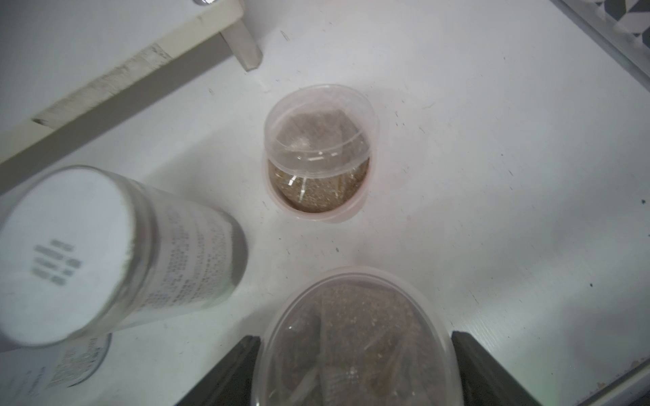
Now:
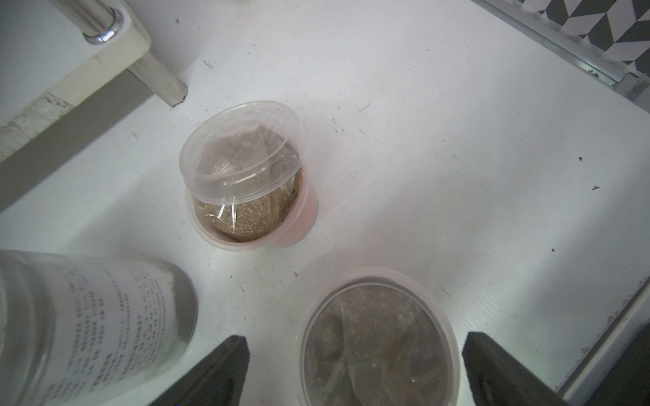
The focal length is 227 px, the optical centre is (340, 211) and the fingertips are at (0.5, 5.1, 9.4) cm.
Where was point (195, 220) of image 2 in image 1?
[268, 182]
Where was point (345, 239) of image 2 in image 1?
[388, 228]
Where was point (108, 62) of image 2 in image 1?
[207, 23]
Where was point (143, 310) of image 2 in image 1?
[212, 250]
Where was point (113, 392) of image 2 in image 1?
[182, 310]
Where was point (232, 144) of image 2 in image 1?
[311, 122]
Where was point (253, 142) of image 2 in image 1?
[330, 124]
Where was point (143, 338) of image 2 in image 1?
[209, 273]
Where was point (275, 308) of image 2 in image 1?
[314, 275]
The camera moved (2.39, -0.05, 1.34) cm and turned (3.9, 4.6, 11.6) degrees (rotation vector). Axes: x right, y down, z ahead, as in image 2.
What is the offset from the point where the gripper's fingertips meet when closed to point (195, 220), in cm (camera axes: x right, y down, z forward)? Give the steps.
Match in image 1: (268, 182)
Lens distortion: small
With the camera's turn undone = (268, 182) rotated by (-3.9, -4.6, -11.6) degrees = (245, 214)
Disparity in x = 245 - 195 = 50 px
Pixels from centre = 245 - 340 = -95 px
Depth = (focal length * move right - pixels from centre * move ahead) / disparity = (227 * 2.39 - (-95) * 1.34) / 50 = (542.53 - (-127.3)) / 50 = 669.83 / 50 = 13.4 cm
Right of the camera = (x - centre x) * depth / focal length = (195 - 340) * 13.4 / 227 = -8.6 cm
Down from the camera = (y - centre y) * depth / focal length = (220 - 211) * 13.4 / 227 = 0.5 cm
Offset = (right, down, depth) - fingertips = (-8.6, 0.5, 13.4) - (0.5, 5.1, 9.4) = (-9.1, -4.6, 4.0) cm
Between the fingers? no
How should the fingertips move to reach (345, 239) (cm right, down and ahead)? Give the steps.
Match in image 1: (388, 228)
Lens distortion: small
With the camera's turn undone = (388, 228) rotated by (-3.9, -4.6, -11.6) degrees = (374, 235)
Disparity in x = 374 - 345 = 29 px
Pixels from centre = 374 - 340 = 34 px
Depth = (focal length * move right - pixels from centre * move ahead) / disparity = (227 * 2.39 - 34 * 1.34) / 29 = (542.53 - 45.56) / 29 = 496.97 / 29 = 17.1 cm
Right of the camera ~ 0.4 cm
Down from the camera ~ 1.9 cm
Offset = (right, down, depth) - fingertips = (0.4, 1.9, 17.1) - (0.5, 5.1, 9.4) = (-0.1, -3.2, 7.7) cm
Between the fingers? no
